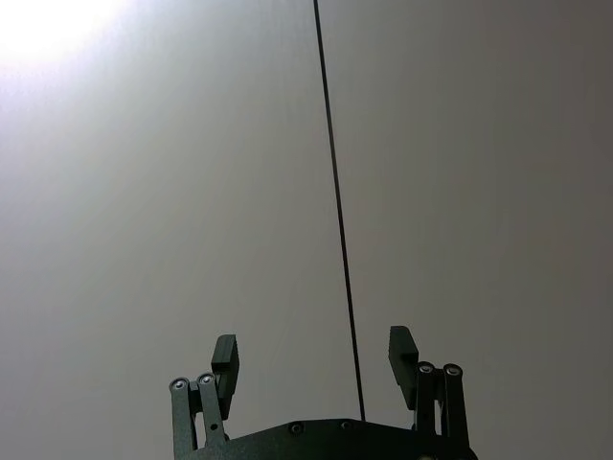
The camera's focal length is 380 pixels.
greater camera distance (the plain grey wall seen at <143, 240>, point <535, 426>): the plain grey wall seen at <143, 240>
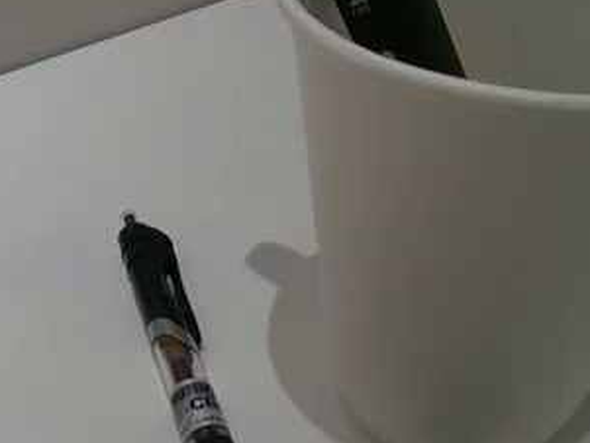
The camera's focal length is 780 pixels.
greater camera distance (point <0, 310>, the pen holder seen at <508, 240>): point <0, 310>
